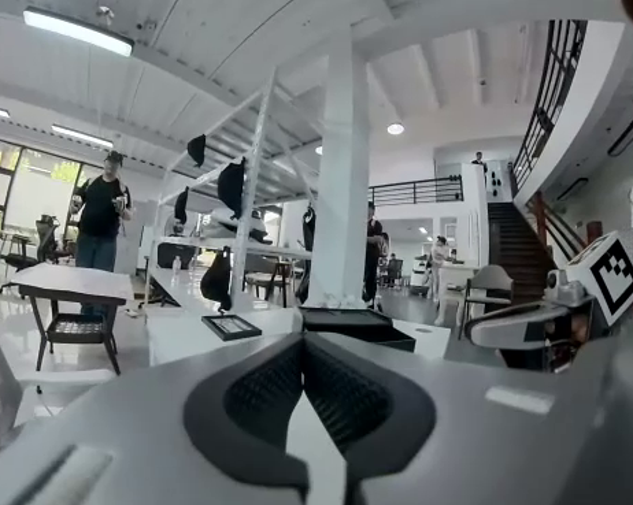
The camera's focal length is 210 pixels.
Tell me the distance from the camera to the white pillar at (341, 186). I need it in m. 1.09m
I wonder if the surface at (289, 199) is further away from the camera than the surface at (482, 234). nope
Tell me the distance from the viewpoint to the surface at (367, 115). I need it in m. 1.25m
I wonder if the surface at (241, 89) is further away from the camera than the surface at (454, 126). nope
How far away from the viewer does the surface at (443, 293) sit, in m? 2.48m
